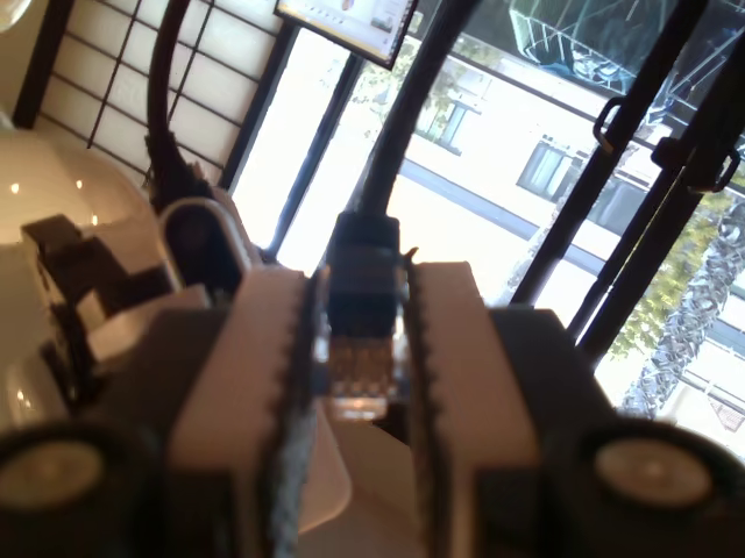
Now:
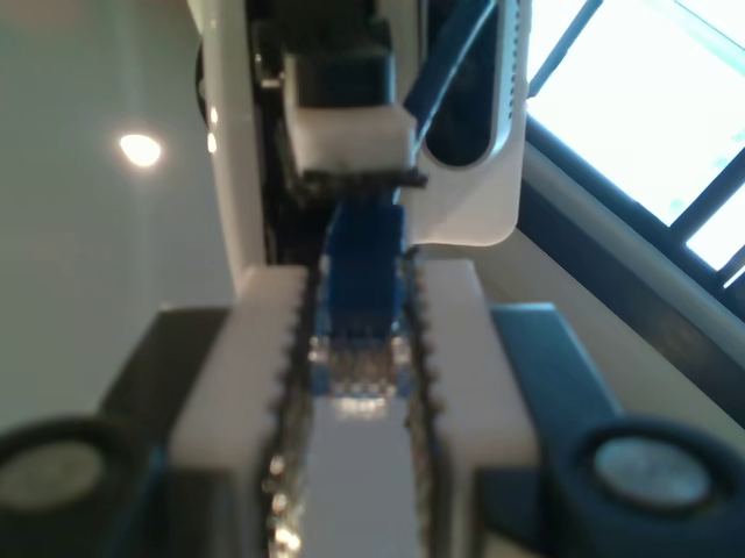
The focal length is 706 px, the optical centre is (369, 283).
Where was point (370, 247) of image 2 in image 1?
moved
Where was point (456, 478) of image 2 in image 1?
on the gripper
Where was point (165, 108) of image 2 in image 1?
out of view
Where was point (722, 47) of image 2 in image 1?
[479, 209]
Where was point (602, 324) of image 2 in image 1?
hidden
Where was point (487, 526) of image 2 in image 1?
on the gripper
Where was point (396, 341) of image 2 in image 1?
moved
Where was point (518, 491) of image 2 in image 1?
on the gripper
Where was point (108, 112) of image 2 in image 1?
out of view
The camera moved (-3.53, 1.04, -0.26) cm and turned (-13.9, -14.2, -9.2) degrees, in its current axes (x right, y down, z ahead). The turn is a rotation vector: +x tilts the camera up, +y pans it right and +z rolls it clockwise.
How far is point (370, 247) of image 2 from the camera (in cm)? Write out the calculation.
Match in image 1: it moved, so can't triangulate
Depth by eye ≈ 12.7 cm
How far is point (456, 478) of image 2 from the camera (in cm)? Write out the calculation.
Match in image 1: it moves with the camera, so can't triangulate
Depth by eye ≈ 7.5 cm
